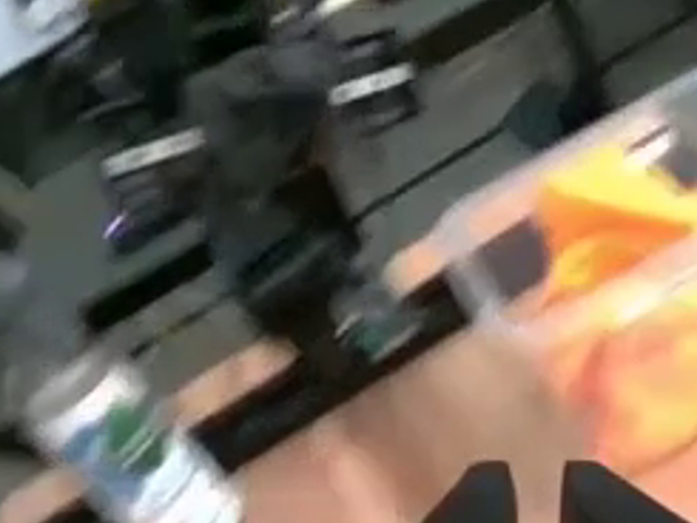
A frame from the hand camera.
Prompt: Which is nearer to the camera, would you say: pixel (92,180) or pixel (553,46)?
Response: Pixel (92,180).

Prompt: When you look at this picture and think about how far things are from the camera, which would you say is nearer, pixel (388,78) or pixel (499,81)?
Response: Pixel (388,78).

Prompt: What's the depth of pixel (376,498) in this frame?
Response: About 26.6 inches.

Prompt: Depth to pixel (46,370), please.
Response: About 24.6 inches.

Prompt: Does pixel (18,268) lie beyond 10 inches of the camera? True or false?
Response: True.

